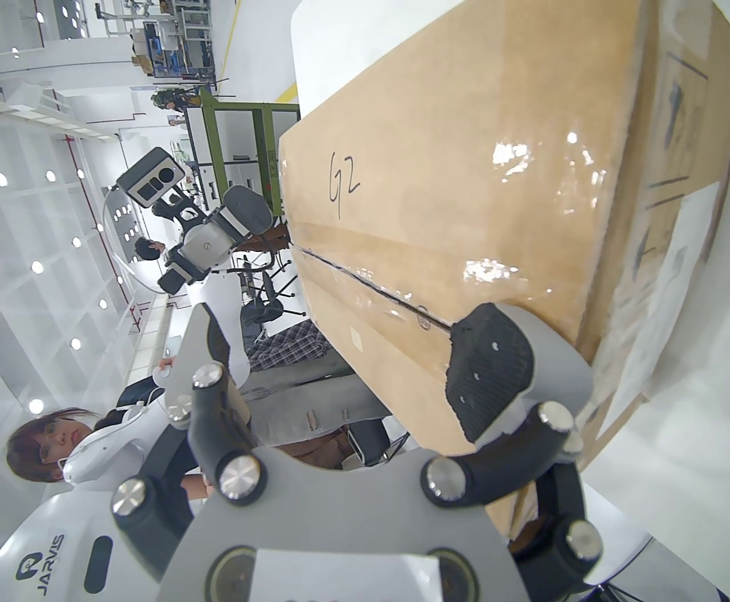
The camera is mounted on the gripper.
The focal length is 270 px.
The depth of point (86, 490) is 38.8 cm.
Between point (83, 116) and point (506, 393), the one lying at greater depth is point (83, 116).
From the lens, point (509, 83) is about 6.3 cm away.
